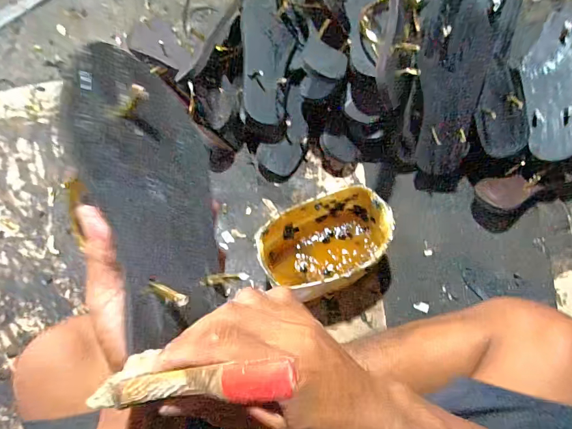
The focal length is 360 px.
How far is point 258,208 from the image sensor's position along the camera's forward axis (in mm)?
667

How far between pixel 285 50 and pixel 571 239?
1.911 ft

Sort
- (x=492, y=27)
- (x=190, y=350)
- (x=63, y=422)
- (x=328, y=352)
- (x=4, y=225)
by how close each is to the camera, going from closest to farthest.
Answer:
1. (x=190, y=350)
2. (x=328, y=352)
3. (x=63, y=422)
4. (x=492, y=27)
5. (x=4, y=225)

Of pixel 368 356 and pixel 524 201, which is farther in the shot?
pixel 524 201

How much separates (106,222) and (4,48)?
2.593 ft

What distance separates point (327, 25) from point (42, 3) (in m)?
0.66

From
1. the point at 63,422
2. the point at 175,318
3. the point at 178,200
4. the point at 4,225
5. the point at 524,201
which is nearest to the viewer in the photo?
the point at 175,318

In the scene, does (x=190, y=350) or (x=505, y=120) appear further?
(x=505, y=120)

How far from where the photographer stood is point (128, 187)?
26.5 cm

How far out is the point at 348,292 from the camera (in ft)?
1.92

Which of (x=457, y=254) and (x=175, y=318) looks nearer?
(x=175, y=318)

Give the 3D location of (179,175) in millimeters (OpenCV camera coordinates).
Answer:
(-83, -29, 300)

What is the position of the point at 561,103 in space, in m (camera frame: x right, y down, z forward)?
(0.433, -0.172, 0.546)

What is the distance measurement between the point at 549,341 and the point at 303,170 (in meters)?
0.46

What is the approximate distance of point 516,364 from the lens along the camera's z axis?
33.9 centimetres

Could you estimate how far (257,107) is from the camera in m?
0.63

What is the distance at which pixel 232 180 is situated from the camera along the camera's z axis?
677 mm

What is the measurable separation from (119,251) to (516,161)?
606 millimetres

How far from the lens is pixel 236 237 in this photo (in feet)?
2.11

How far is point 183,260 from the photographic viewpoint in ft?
0.89

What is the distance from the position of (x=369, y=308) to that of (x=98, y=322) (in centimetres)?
43.1

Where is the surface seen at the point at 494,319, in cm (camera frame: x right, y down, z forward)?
(23.0, 11.7, 37.1)

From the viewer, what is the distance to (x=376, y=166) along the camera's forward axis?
658 mm
